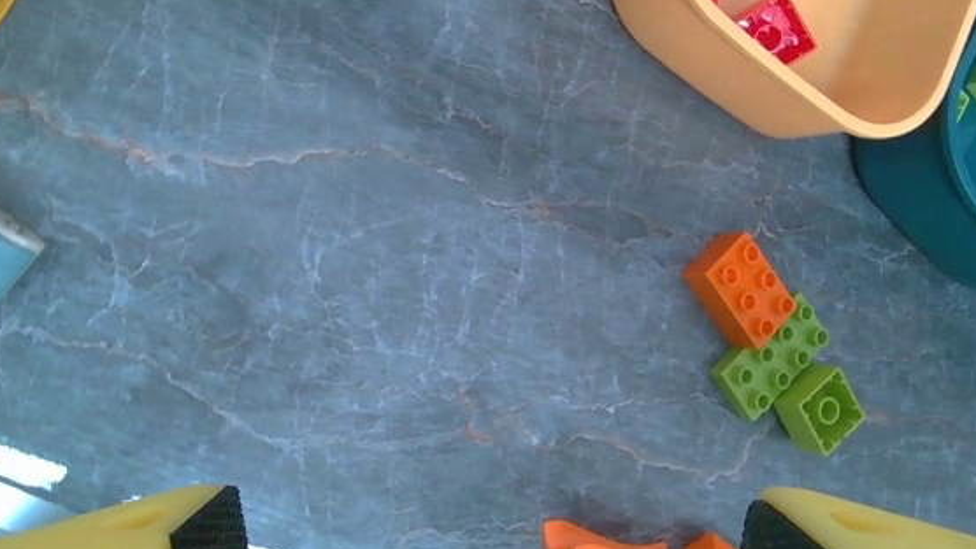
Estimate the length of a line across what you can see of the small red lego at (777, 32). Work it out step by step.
Physical size ≈ 3.3 cm
Edges: (757, 1), (796, 60)
Apparent size = √((796 − 757)² + (60 − 1)²) = 71 px
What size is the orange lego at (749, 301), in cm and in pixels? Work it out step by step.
Physical size ≈ 5.0 cm
Edges: (710, 246), (772, 333)
Apparent size = √((772 − 710)² + (333 − 246)²) = 107 px
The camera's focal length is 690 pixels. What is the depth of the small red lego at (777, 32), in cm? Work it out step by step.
Distance = focal length × physical size / apparent size = 690 × 3.3 / 71 = 32.1 cm
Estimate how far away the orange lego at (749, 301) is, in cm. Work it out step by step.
Distance = focal length × physical size / apparent size = 690 × 5.0 / 107 = 32.2 cm
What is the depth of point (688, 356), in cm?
33.3
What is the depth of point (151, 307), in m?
0.251
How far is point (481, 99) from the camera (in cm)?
29.8
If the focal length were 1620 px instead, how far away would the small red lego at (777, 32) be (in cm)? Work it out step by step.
Distance = focal length × physical size / apparent size = 1620 × 3.3 / 71 = 75.3 cm
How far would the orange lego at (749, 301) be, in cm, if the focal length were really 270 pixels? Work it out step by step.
Distance = focal length × physical size / apparent size = 270 × 5.0 / 107 = 12.6 cm
